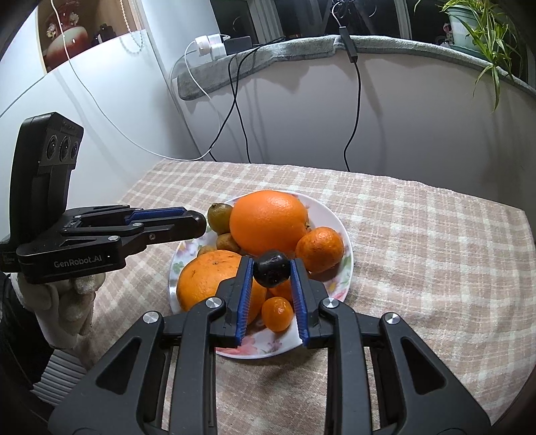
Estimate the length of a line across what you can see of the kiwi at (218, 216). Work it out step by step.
True span: about 3.2 cm
Edge pixels: (217, 233), (220, 203)
Span in the image = sqrt((220 - 217)^2 + (233 - 203)^2) = 30 px
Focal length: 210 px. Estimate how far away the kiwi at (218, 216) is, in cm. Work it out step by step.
Distance = focal length * true span / span in the image = 210 * 3.2 / 30 = 22.4 cm
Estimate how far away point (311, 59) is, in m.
0.295
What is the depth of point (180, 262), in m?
0.202
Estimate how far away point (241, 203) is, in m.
0.193
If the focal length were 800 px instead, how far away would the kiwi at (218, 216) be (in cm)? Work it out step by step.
Distance = focal length * true span / span in the image = 800 * 3.2 / 30 = 85.3 cm
